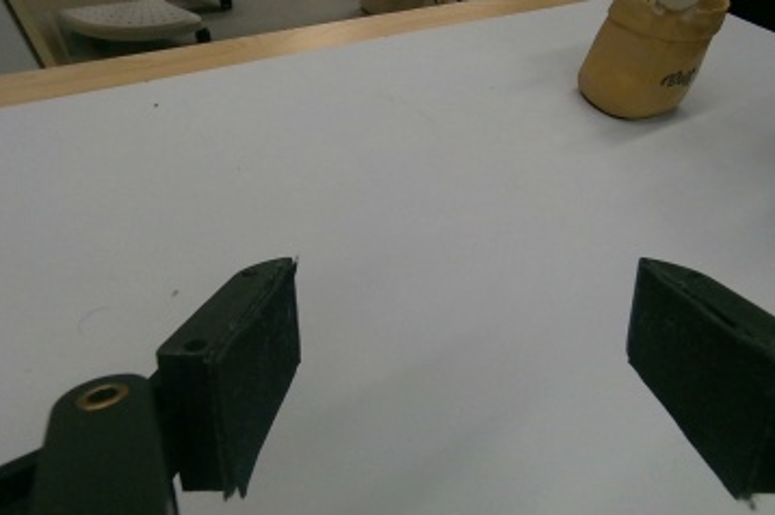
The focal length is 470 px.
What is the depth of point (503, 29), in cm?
45.3
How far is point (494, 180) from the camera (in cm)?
29.2
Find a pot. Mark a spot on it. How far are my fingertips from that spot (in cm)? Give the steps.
Where the fingertips would meet: pixel (454, 291), depth ≈ 11.4 cm
Pot: pixel (650, 57), depth ≈ 31.7 cm
Ahead = object depth − fingertip depth = 31.7 − 11.4 = 20.3 cm
Right of the fingertips ≈ 15.1 cm
Down from the fingertips ≈ -14.5 cm
Total distance = √(ahead² + right² + down²) = √(20.3² + 15.1² + (-14.5)²) = 29.2 cm
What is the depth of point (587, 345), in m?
0.214
